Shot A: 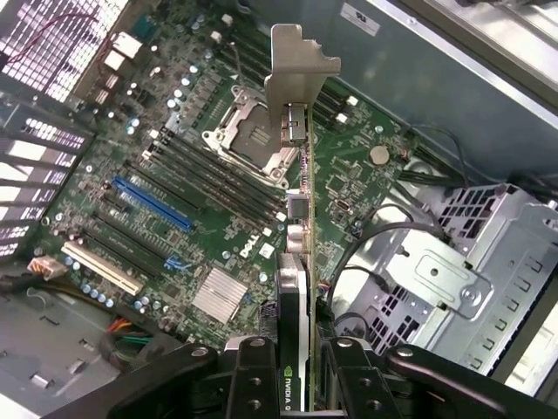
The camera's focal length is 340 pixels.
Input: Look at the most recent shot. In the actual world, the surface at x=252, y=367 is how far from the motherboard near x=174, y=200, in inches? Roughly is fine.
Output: 11 inches
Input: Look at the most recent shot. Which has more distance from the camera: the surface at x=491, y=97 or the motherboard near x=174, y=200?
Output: The motherboard near x=174, y=200
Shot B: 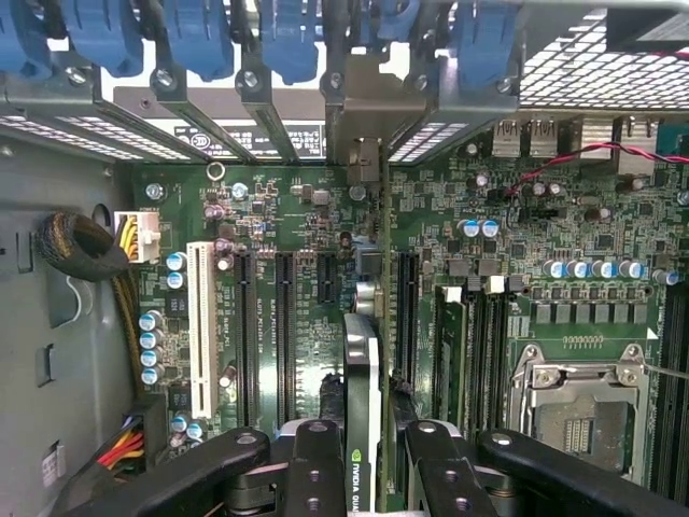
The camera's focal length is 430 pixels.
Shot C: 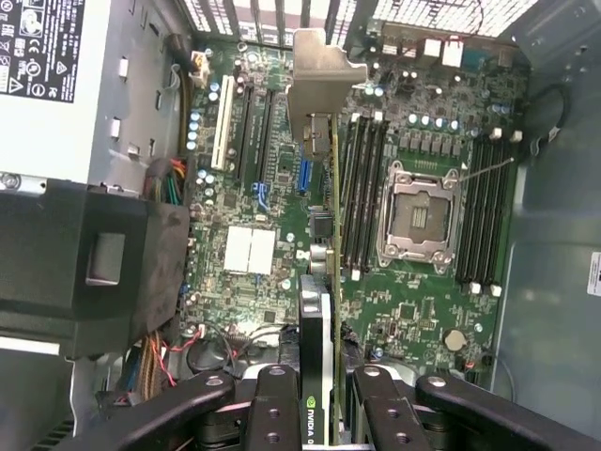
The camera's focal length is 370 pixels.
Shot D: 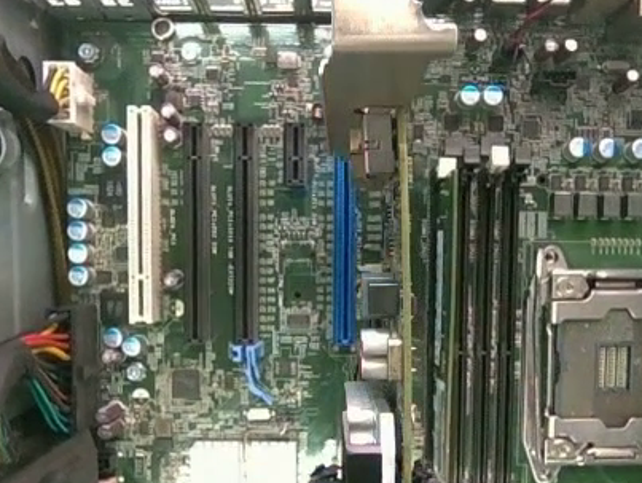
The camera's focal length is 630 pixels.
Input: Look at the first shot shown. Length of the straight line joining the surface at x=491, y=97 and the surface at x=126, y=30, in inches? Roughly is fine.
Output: 13 inches
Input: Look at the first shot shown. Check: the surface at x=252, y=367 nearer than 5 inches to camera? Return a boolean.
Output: True
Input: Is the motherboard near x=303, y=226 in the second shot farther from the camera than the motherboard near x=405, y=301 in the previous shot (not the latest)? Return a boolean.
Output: False
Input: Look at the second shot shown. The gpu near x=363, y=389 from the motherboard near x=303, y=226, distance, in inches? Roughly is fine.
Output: 4 inches
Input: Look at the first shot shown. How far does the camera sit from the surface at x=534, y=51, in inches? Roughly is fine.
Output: 15 inches
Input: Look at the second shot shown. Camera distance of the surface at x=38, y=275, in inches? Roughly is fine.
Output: 6 inches
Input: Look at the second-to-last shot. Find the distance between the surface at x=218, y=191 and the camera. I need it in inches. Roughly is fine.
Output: 14 inches
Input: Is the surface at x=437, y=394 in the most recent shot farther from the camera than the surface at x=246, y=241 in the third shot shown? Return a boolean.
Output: False
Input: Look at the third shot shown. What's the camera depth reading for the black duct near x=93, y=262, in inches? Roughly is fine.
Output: 9 inches
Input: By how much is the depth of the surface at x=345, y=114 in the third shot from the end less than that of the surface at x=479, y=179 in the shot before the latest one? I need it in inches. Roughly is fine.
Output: 10 inches
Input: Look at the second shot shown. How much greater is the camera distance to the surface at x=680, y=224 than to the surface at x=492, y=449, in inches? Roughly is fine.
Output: 5 inches
